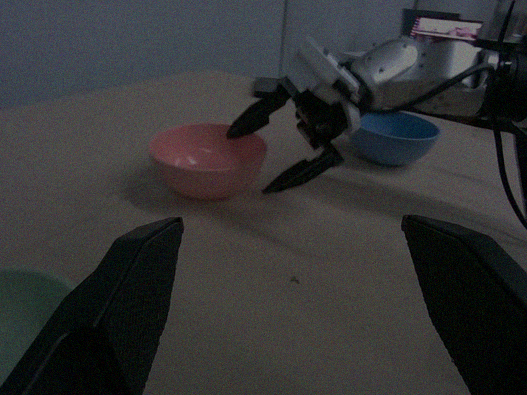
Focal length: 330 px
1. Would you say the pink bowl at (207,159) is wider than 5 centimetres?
yep
